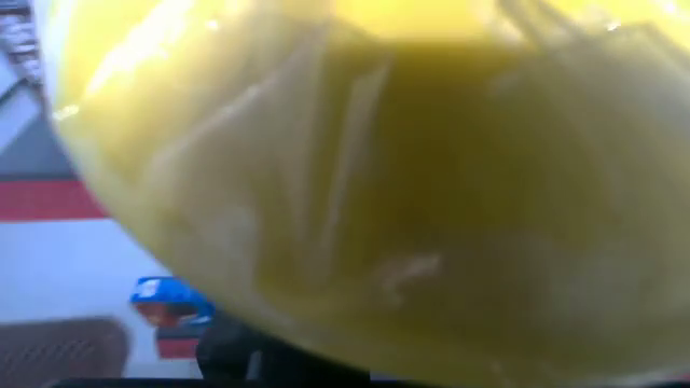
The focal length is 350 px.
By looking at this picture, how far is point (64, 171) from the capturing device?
32.5cm

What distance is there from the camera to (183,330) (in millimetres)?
645
